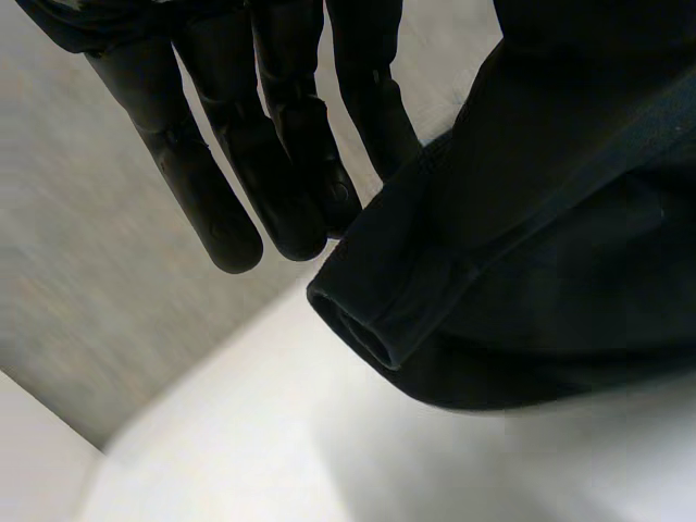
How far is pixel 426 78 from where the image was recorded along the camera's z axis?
69.5 centimetres

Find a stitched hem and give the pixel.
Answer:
(371, 327)

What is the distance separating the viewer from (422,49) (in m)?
0.684

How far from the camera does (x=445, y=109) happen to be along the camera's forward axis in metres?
0.714

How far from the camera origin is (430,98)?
0.701 metres

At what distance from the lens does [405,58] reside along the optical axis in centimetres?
67.7

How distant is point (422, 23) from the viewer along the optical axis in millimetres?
677

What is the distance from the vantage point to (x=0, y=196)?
49.9 centimetres

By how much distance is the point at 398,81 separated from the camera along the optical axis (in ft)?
2.235
